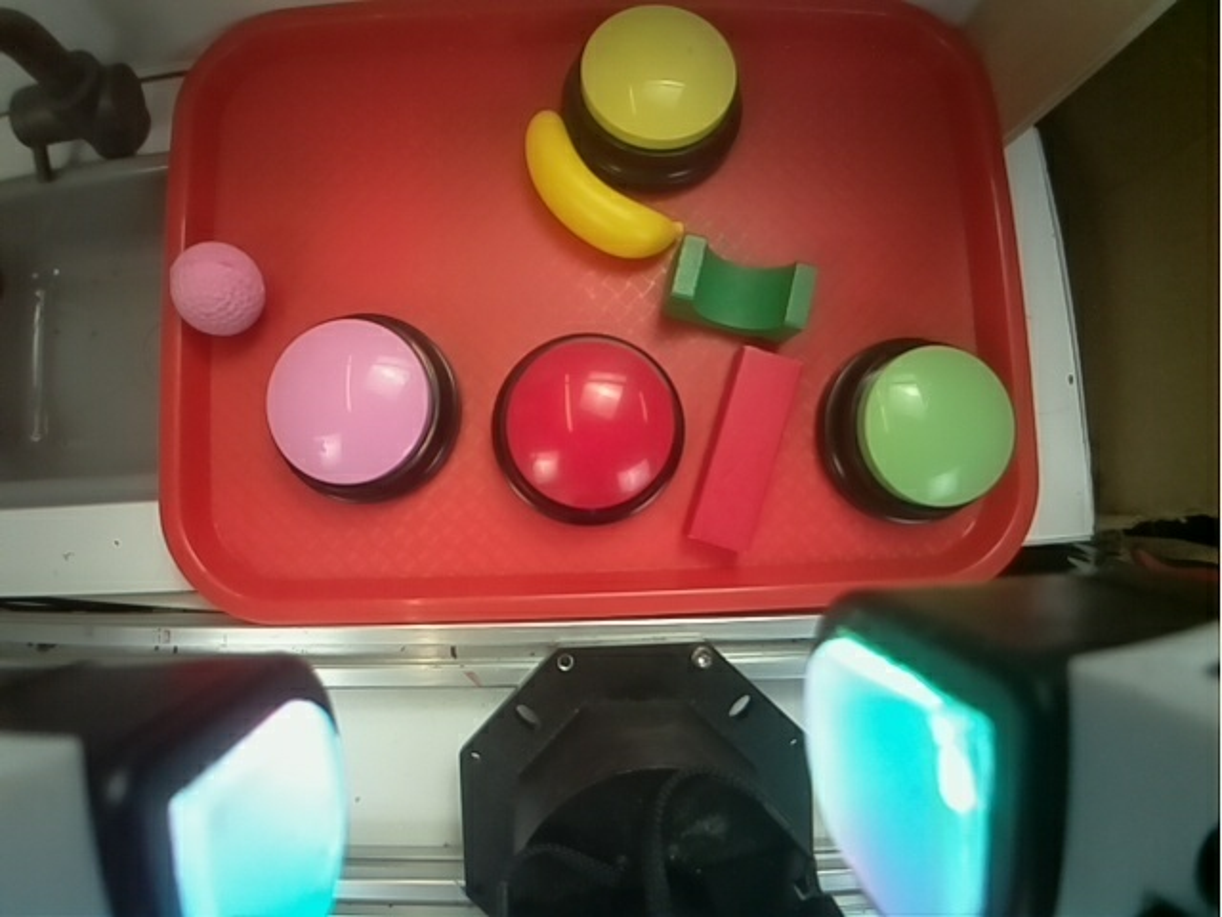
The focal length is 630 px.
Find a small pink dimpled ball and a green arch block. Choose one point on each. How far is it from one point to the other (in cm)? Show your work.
Small pink dimpled ball: at (216, 289), depth ≈ 26.7 cm
Green arch block: at (741, 289), depth ≈ 28.8 cm
Difference in the image plane ≈ 23.3 cm
Depth difference = 28.8 − 26.7 = 2.1 cm
Distance = √(difference in the image plane² + depth difference²) = √(23.3² + 2.1²) = 23.4 cm
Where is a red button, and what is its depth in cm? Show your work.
Location: (587, 419)
Opposite edges: (527, 355), (648, 500)
Size in pixels = √((648 − 527)² + (500 − 355)²) = 189 px
True size ≈ 8.2 cm
Distance from the camera = focal length × true size ÷ size in pixels = 630 × 8.2 ÷ 189 = 27.3 cm
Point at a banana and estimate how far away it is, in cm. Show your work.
Location: (590, 191)
Opposite edges: (526, 140), (656, 254)
Size in pixels = √((656 − 526)² + (254 − 140)²) = 173 px
True size ≈ 8.1 cm
Distance from the camera = focal length × true size ÷ size in pixels = 630 × 8.1 ÷ 173 = 29.5 cm
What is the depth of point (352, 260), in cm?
29.5
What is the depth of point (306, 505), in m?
0.29
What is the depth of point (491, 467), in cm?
28.9
